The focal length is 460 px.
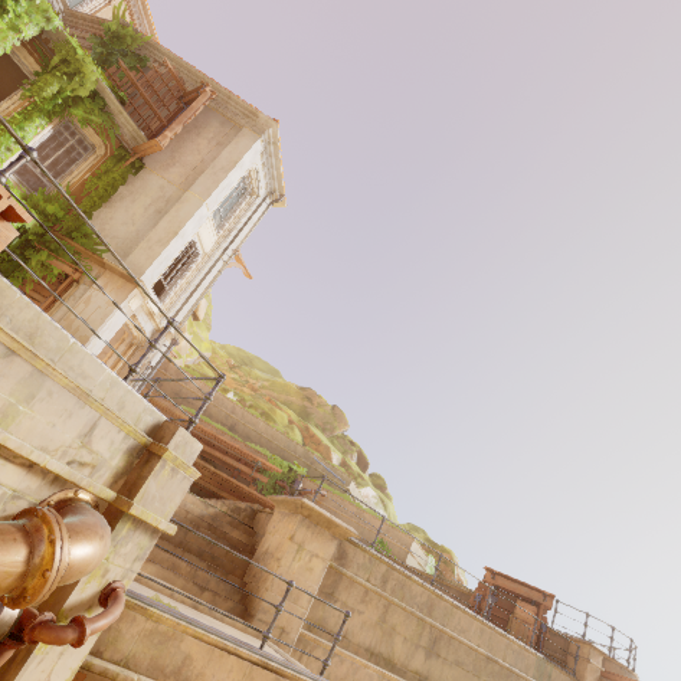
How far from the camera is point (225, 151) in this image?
1716cm

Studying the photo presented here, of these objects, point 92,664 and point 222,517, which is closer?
point 92,664

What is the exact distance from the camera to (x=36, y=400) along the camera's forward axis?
13.3ft

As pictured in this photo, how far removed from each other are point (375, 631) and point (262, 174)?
16787mm

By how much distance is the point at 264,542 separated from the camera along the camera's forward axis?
9568 millimetres

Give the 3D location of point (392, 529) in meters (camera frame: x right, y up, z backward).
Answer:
(2.12, -7.86, -18.63)

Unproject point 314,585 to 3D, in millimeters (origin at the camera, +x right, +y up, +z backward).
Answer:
(-533, -4945, -8957)

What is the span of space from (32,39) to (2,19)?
995 mm

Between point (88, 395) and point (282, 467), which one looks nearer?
point (88, 395)

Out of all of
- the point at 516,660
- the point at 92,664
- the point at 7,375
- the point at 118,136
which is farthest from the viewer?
the point at 118,136

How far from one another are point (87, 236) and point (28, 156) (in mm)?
11723

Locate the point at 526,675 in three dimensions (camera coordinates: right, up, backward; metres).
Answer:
(5.10, -9.26, -12.14)

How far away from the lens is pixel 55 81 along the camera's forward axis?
45.4ft

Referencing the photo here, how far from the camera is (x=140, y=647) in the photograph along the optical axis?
5.28 meters

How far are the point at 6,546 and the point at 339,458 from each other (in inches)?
1069

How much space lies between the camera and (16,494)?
398 cm

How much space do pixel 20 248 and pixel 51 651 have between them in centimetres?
1226

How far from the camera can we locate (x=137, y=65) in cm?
1589

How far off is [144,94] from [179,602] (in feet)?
51.5

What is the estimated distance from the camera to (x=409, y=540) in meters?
18.7

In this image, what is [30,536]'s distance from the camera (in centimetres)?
334

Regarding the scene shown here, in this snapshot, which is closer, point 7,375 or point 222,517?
point 7,375

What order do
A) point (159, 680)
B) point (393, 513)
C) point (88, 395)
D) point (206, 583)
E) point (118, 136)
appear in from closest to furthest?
point (88, 395)
point (159, 680)
point (206, 583)
point (118, 136)
point (393, 513)
